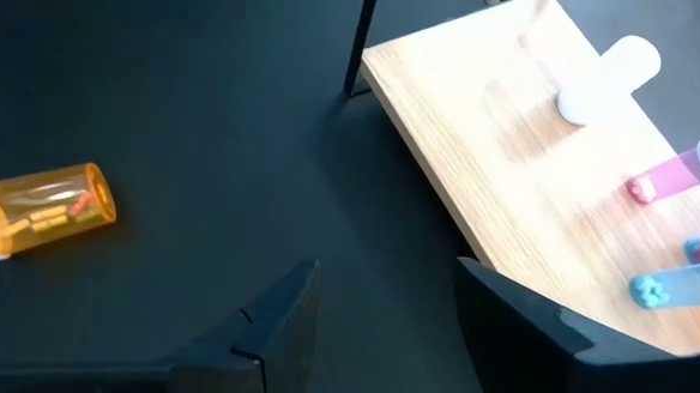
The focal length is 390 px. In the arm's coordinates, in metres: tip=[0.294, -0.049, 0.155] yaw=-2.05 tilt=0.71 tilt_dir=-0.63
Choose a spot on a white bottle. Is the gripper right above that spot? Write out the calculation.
White bottle: at (628, 65)
Spot straight below the gripper: (342, 322)
Error right in the picture ≈ 0.172 m
Error up in the picture ≈ 0.155 m
Picture right, in the arm's axes = (cos(yaw), sin(yaw)) = (cos(-2.05), sin(-2.05)) = (-0.461, -0.887)
Picture up, in the arm's axes = (-sin(yaw), cos(yaw)) = (0.887, -0.461)
Move = error right × picture right + error up × picture up = 0.172 × (-0.461, -0.887) + 0.155 × (0.887, -0.461) = (0.058, -0.224) m
Goal = tip + move = (0.294, -0.049) + (0.058, -0.224) = (0.352, -0.273) m
Distance to move = √(0.058² + (-0.224)²) = 0.231 m
Lined up (within 0.02 m)? 0.231 ≥ 0.02, so no
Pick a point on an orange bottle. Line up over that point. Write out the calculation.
Orange bottle: at (40, 207)
Spot straight below the gripper: (342, 322)
Error right in the picture ≈ -0.182 m
Error up in the picture ≈ 0.058 m
Picture right, in the arm's axes = (cos(yaw), sin(yaw)) = (cos(-2.05), sin(-2.05)) = (-0.461, -0.887)
Picture up, in the arm's axes = (-sin(yaw), cos(yaw)) = (0.887, -0.461)
Move = error right × picture right + error up × picture up = -0.182 × (-0.461, -0.887) + 0.058 × (0.887, -0.461) = (0.135, 0.135) m
Goal = tip + move = (0.294, -0.049) + (0.135, 0.135) = (0.429, 0.086) m
Distance to move = √(0.135² + 0.135²) = 0.191 m
Lined up before moving (within 0.02 m)? 0.191 ≥ 0.02, so no
